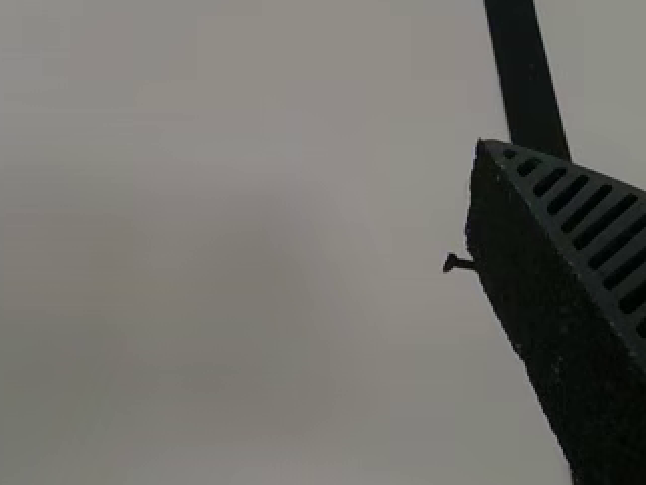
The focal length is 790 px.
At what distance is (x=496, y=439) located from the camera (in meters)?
0.280

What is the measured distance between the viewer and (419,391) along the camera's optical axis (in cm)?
28.7

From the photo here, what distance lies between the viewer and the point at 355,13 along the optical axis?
1.276 ft

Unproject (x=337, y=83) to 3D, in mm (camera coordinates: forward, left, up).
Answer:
(362, -6, 74)

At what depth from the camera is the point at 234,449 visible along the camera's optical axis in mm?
272

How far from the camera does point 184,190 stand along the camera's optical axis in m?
0.326

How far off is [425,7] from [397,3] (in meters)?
0.014

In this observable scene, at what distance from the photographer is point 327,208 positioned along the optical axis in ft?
1.069

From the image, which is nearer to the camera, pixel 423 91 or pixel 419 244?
pixel 419 244

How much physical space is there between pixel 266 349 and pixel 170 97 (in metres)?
0.130

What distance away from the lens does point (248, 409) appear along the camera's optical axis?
0.279 metres

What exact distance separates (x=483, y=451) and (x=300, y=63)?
0.625 feet

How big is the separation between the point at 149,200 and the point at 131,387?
3.16 inches

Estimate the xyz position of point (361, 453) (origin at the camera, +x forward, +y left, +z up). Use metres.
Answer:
(0.274, -0.012, -0.071)

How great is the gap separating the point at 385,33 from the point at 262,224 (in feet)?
0.413

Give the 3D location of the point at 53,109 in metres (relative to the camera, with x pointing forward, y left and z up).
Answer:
(0.345, 0.122, 0.060)

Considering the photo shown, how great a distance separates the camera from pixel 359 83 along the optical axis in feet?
1.192

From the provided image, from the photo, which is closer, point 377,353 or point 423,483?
point 423,483

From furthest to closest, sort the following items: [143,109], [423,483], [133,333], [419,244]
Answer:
[143,109]
[419,244]
[133,333]
[423,483]

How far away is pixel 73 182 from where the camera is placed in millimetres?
325

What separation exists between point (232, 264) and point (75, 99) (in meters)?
0.113

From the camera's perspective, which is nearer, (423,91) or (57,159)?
(57,159)

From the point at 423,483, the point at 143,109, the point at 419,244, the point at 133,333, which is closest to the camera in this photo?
the point at 423,483
